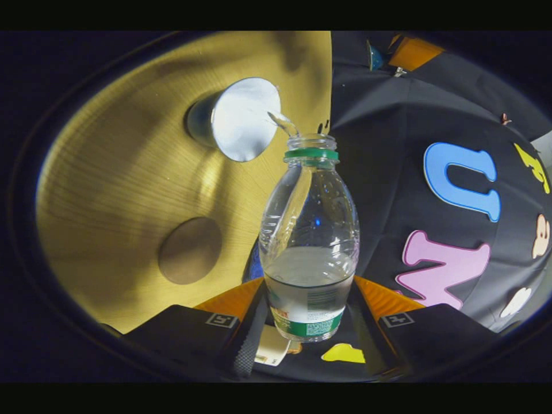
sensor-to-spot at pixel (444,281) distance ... 344mm
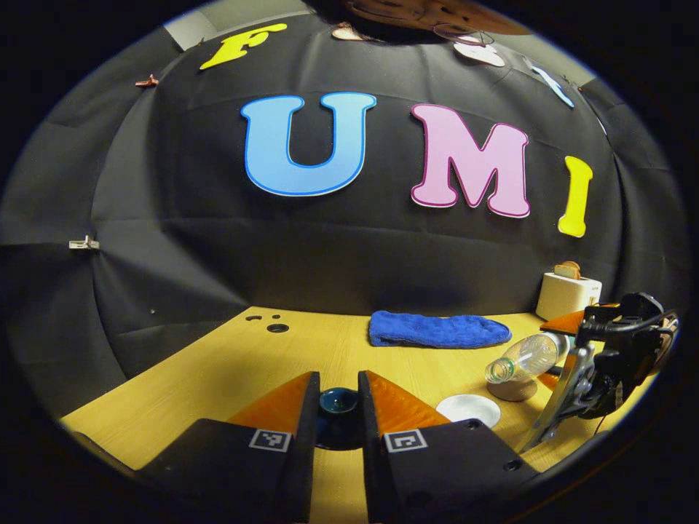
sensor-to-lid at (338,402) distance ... 114mm
